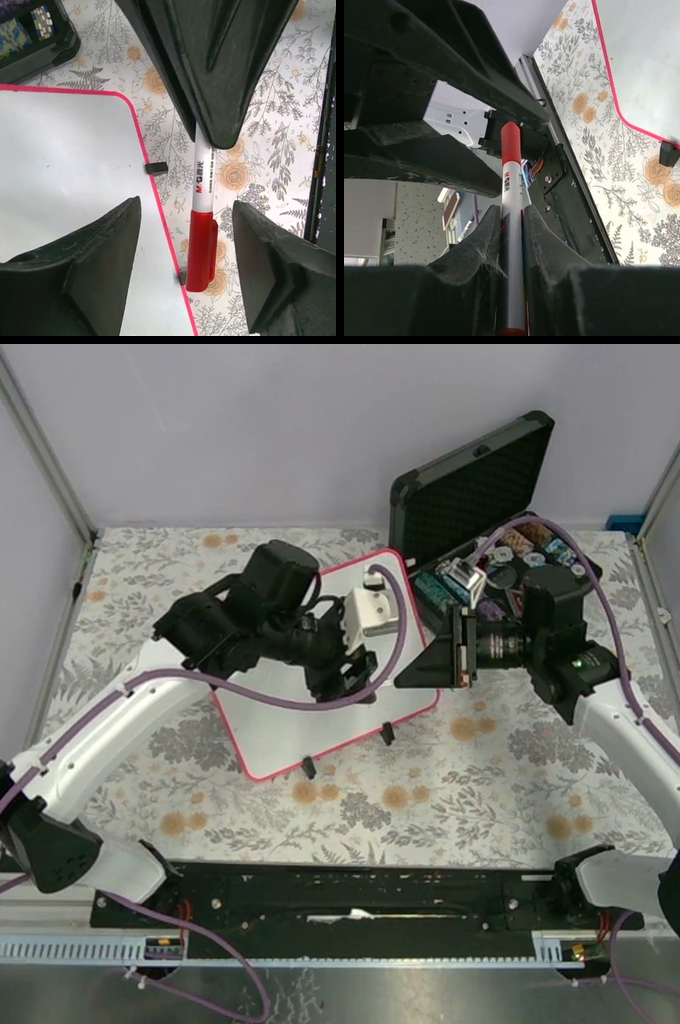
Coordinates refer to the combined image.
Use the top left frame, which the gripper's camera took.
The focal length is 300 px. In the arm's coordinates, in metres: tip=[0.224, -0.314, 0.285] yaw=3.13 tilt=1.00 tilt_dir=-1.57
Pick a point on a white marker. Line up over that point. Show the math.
White marker: pixel (203, 183)
Spot straight below the gripper: (184, 209)
Error right in the picture: about 0.009 m
Error up in the picture: about 0.012 m
Picture right, in the arm's axes = (cos(yaw), sin(yaw)) = (cos(3.13), sin(3.13)) = (-1.000, 0.012)
Picture up, in the arm's axes = (-sin(yaw), cos(yaw)) = (-0.012, -1.000)
Move = error right * picture right + error up * picture up = 0.009 * (-1.000, 0.012) + 0.012 * (-0.012, -1.000) = (-0.009, -0.012) m
New position = tip + move = (0.224, -0.314) + (-0.009, -0.012) = (0.215, -0.326) m
Length of the move = sqrt((-0.009)^2 + (-0.012)^2) = 0.015 m
Lined up before the move (within 0.02 m)? 0.015 < 0.02, so yes
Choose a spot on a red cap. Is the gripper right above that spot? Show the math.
Red cap: pixel (202, 253)
Spot straight below the gripper: (184, 209)
Error right in the picture: about 0.008 m
Error up in the picture: about -0.021 m
Picture right, in the arm's axes = (cos(yaw), sin(yaw)) = (cos(3.13), sin(3.13)) = (-1.000, 0.012)
Picture up, in the arm's axes = (-sin(yaw), cos(yaw)) = (-0.012, -1.000)
Move = error right * picture right + error up * picture up = 0.008 * (-1.000, 0.012) + (-0.021) * (-0.012, -1.000) = (-0.008, 0.021) m
New position = tip + move = (0.224, -0.314) + (-0.008, 0.021) = (0.216, -0.293) m
Length of the move = sqrt((-0.008)^2 + 0.021^2) = 0.022 m
Lined up (within 0.02 m)? 0.022 >= 0.02, so no
